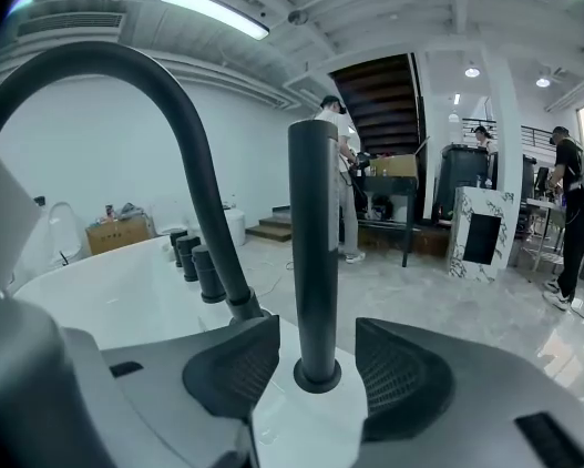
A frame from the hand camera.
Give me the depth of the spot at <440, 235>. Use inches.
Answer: 64.8 in.
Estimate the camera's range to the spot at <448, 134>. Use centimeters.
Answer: 202.2 cm.
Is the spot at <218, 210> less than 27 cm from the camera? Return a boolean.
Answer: True
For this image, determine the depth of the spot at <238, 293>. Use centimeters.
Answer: 17.5 cm.
